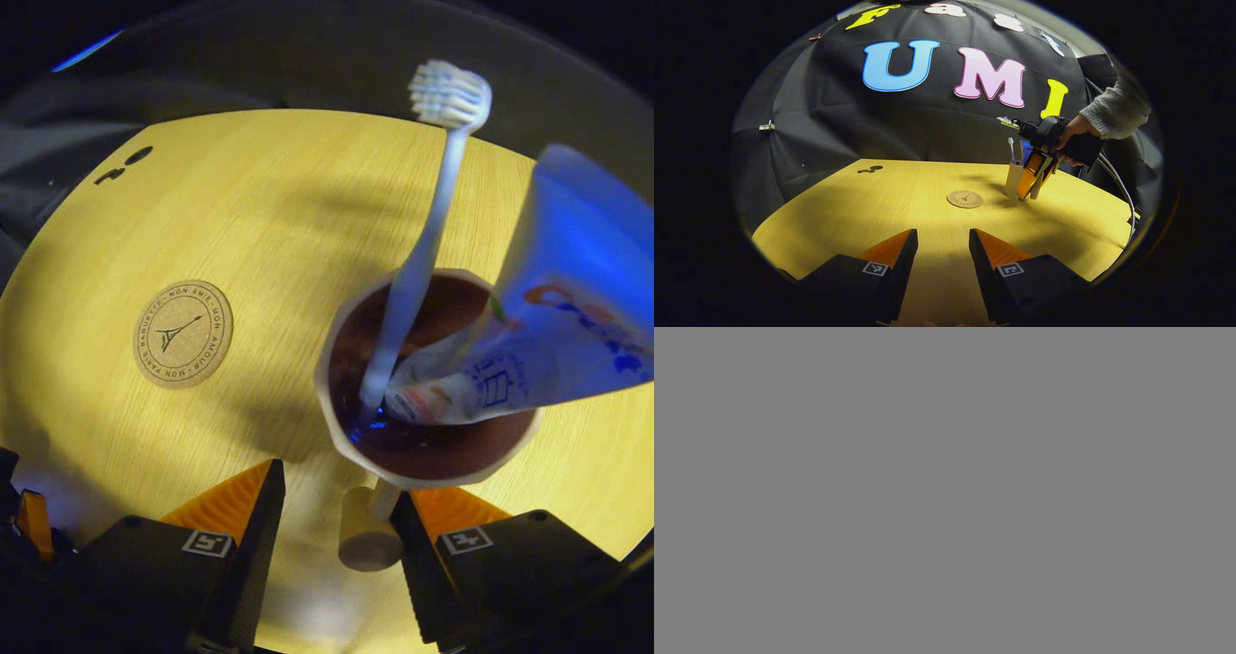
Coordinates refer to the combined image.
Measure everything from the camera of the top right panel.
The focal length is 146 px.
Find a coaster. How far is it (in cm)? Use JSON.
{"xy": [964, 198], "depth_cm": 37.2}
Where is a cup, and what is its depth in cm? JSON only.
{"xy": [1013, 179], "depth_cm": 38.0}
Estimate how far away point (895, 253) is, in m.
0.092
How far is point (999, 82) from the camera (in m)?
0.507
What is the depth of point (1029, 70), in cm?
48.4
